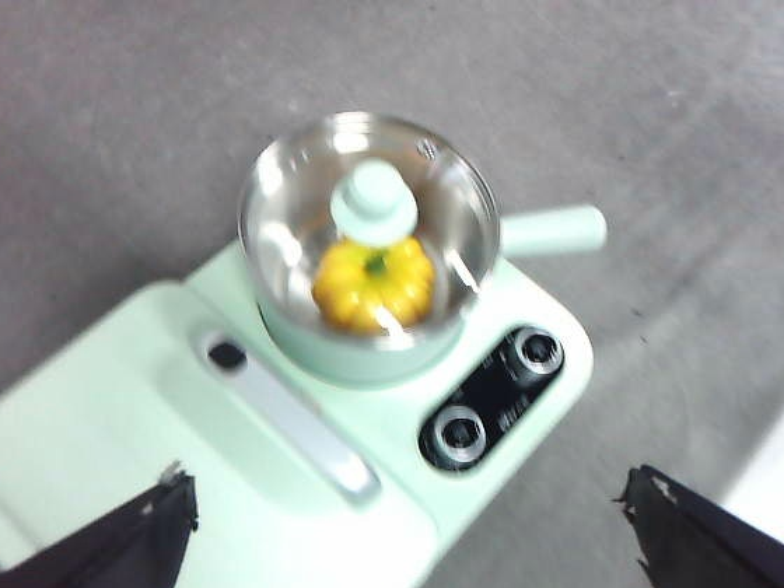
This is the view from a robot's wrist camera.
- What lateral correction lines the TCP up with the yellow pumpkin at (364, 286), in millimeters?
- Close to 32 mm to the left.
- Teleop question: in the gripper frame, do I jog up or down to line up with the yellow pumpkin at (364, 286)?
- Shift down.
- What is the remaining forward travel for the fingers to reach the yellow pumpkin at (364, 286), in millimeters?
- Estimated 281 mm.
